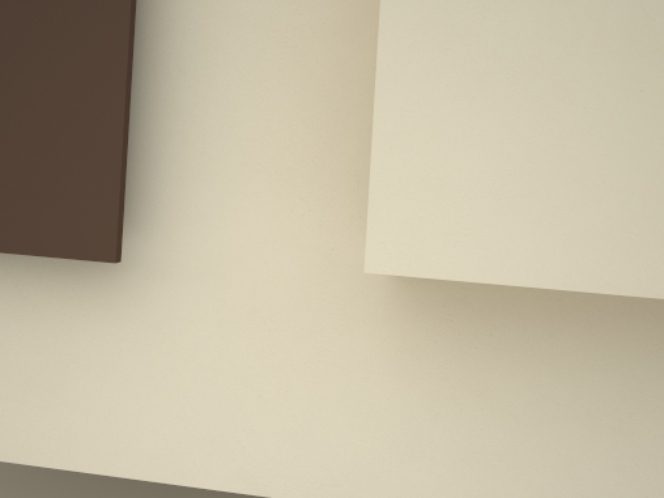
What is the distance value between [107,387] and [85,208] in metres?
0.51

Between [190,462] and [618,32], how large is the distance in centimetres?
158

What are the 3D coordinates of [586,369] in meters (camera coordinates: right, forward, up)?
(0.63, 2.93, -0.29)

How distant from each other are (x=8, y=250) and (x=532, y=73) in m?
1.45

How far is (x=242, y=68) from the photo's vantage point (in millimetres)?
3036

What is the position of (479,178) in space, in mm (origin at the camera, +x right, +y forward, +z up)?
(337, 2663, 163)

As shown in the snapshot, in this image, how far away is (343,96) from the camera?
2990mm

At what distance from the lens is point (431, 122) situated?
2673mm

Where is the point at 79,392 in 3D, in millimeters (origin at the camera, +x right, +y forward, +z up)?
(-693, 3212, -390)

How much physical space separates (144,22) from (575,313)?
4.46ft

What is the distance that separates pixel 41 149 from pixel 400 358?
109 centimetres

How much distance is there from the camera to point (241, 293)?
10.1 feet

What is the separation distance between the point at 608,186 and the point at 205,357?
117 centimetres

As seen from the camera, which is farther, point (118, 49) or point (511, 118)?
point (118, 49)

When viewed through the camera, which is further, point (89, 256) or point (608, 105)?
point (89, 256)

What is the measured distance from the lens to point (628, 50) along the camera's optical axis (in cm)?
257

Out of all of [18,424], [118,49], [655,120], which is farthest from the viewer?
[18,424]

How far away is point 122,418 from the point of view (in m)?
3.19

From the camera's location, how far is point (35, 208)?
10.0ft

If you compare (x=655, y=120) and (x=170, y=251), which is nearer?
(x=655, y=120)

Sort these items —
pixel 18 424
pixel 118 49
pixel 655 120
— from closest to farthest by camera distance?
1. pixel 655 120
2. pixel 118 49
3. pixel 18 424

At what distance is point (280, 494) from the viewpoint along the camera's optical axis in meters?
3.13

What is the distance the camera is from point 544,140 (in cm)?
263
